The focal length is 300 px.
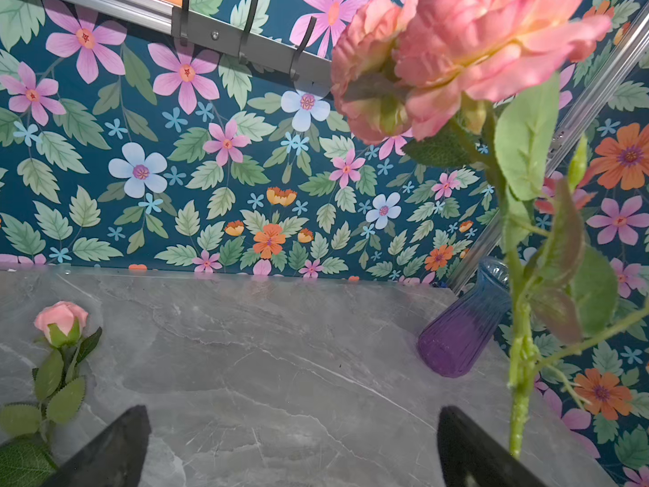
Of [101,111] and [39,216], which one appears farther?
[39,216]

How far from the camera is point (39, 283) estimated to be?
448 millimetres

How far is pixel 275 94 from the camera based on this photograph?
0.484 m

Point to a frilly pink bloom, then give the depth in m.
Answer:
(464,51), 0.124 m

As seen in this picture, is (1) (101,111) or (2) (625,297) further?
(2) (625,297)

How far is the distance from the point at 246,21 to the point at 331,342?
0.510m

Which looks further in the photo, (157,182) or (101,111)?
(157,182)

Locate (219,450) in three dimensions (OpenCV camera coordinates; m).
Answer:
(-0.137, 0.252, 0.369)

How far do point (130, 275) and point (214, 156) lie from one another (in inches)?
10.33

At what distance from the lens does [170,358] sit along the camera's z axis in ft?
1.428

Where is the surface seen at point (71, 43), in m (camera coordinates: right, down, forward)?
(-0.326, -0.241, 0.361)

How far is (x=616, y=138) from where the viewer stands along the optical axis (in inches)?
26.49

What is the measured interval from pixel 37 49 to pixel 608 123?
1.010m

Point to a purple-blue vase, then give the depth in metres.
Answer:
(464,336), 0.595 metres

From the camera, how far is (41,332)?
39.1 cm

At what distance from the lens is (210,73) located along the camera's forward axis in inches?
17.14

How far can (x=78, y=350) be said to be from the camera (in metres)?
0.376

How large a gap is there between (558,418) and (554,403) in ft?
0.246

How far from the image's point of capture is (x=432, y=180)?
0.704 metres
